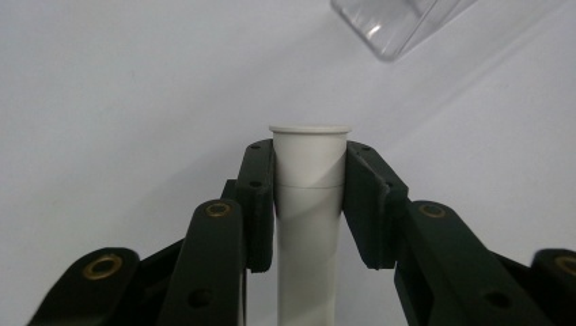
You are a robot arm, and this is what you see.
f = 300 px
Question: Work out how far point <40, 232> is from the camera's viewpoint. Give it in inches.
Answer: The camera is 6 in from point <40, 232>.

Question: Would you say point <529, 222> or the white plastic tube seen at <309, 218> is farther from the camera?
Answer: Probably point <529, 222>.

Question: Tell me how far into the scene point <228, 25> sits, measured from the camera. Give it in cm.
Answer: Around 19 cm.

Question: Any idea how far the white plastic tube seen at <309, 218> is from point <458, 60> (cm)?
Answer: The distance is about 16 cm.

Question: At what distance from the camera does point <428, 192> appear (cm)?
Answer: Its depth is about 17 cm.

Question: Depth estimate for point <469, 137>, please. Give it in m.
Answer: About 0.18 m.

